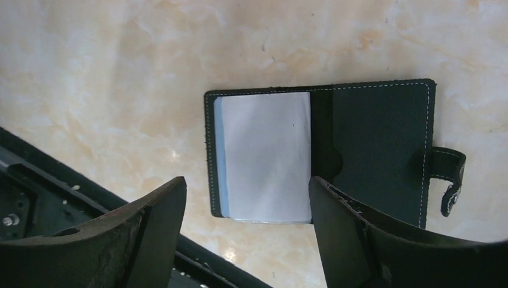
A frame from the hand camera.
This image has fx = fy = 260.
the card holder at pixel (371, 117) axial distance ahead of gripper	4.0 cm.
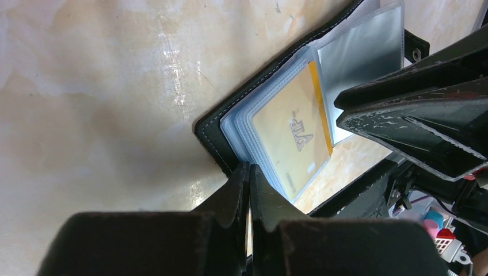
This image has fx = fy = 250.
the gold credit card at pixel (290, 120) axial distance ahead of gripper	2.1 cm.
